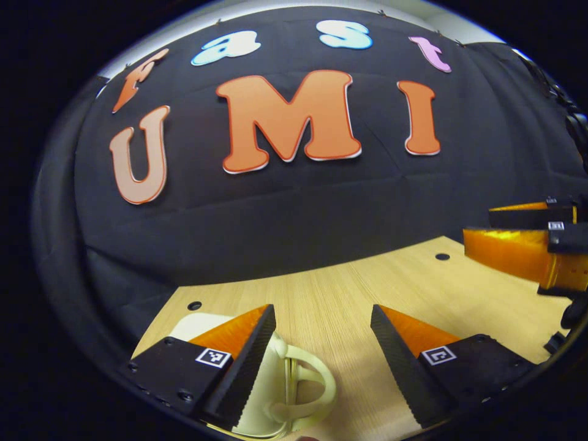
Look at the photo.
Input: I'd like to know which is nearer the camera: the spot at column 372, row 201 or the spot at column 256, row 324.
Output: The closer one is the spot at column 256, row 324.
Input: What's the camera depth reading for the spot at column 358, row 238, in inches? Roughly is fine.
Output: Estimated at 25 inches.
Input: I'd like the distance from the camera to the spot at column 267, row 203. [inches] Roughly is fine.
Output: Around 22 inches.
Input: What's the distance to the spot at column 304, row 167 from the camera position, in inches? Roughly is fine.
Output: Roughly 20 inches.
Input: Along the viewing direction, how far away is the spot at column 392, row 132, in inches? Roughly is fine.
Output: 19 inches.
